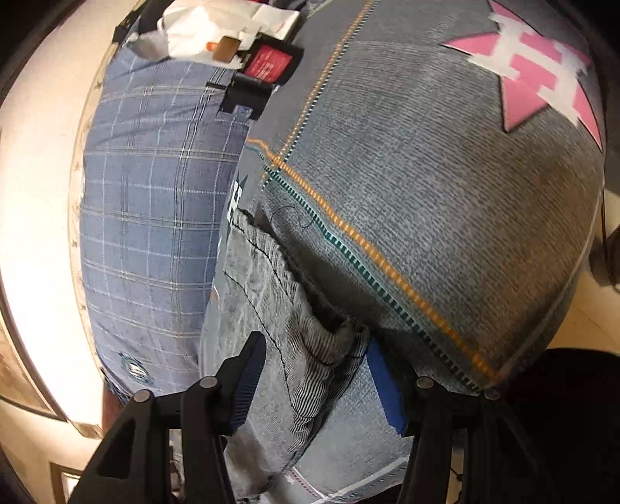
The point at (165, 361) is at a depth of 64 centimetres.
In the real scene, the point at (194, 339) and the point at (201, 205) are separated by 41 centimetres, point to point.
Seen from the camera, the point at (161, 226) lies at a depth of 46 centimetres.
Relative to the camera, the point at (201, 205) sits at a depth of 48 centimetres.
The point at (147, 344) is farther from the camera than the point at (176, 209) by 14 centimetres.
Measured point to point, the point at (147, 344) and the point at (176, 209) are 45 centimetres apart.
The point at (194, 339) is at a depth of 64 centimetres.
